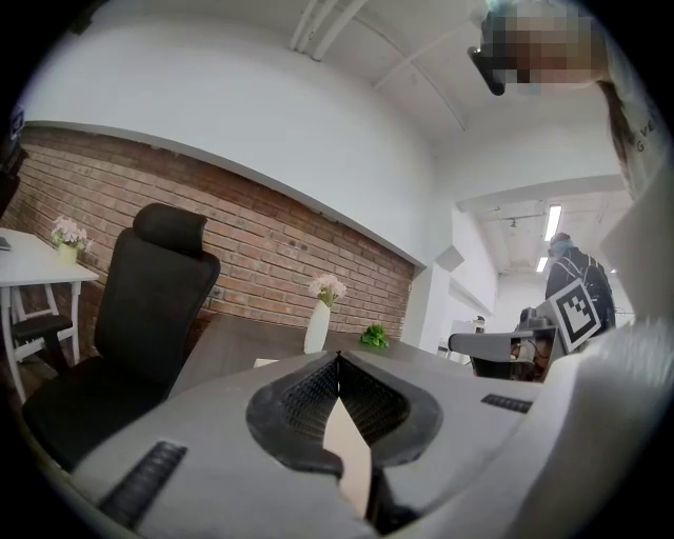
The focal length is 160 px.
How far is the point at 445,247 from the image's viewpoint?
121.3 cm

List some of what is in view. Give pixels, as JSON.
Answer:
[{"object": "board", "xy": [355, 456]}]

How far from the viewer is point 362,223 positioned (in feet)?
3.090

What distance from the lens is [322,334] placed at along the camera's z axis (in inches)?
21.80

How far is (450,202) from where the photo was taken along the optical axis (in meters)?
1.264

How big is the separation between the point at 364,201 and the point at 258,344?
0.948 meters

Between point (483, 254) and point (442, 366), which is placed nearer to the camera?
point (442, 366)

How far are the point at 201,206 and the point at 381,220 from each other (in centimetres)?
104.8

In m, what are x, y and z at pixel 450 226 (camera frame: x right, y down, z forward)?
(0.999, -0.381, 1.213)

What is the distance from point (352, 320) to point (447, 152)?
7.369ft

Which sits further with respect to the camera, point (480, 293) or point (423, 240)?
point (480, 293)

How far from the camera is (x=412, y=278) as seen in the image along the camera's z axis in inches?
56.41

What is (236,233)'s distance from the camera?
27.31 inches

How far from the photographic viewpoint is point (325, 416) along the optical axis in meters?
0.084

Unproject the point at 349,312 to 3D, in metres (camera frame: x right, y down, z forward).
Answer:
(0.078, 0.284, 1.040)

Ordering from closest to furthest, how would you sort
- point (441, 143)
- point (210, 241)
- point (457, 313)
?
point (210, 241) → point (441, 143) → point (457, 313)

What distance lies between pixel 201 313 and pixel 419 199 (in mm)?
1796

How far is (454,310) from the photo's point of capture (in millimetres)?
2039
